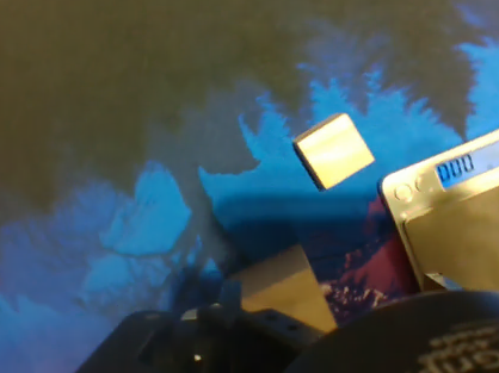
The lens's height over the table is 12.3 inches.
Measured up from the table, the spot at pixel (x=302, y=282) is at 1.9 inches.
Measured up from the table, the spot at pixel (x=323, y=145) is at 1.2 inches.
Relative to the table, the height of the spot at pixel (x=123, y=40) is 0.0 inches.
